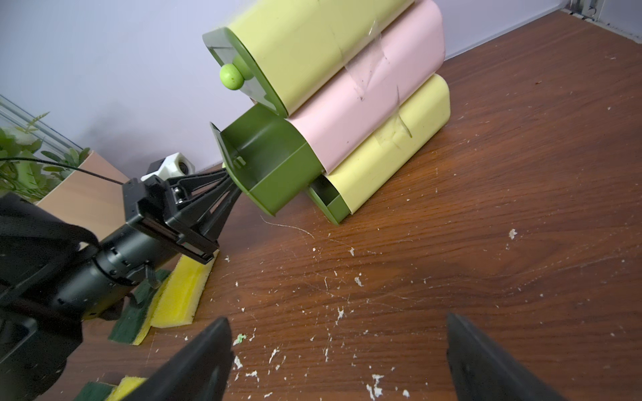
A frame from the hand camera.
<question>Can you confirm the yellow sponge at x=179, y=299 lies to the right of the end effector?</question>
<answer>No.</answer>
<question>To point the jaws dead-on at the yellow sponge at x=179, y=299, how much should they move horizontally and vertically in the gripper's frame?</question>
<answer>237 mm left, 199 mm down.</answer>
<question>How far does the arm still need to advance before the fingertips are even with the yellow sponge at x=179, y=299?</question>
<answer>Roughly 184 mm.</answer>
